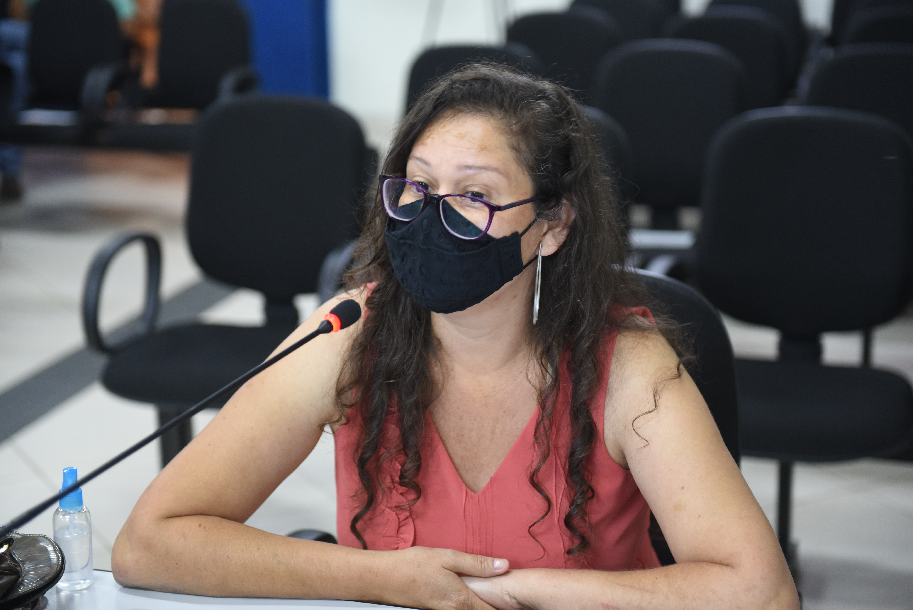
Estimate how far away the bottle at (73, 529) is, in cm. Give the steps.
Endpoints: (70, 467), (74, 591)
Real size ≈ 11.6 cm
Size in pixels = sqrt((74 - 70)^2 + (591 - 467)^2) = 124 px
Focal length ≈ 1670 px
Distance = focal length * real size / size in pixels = 1670 * 11.6 / 124 = 156.2 cm
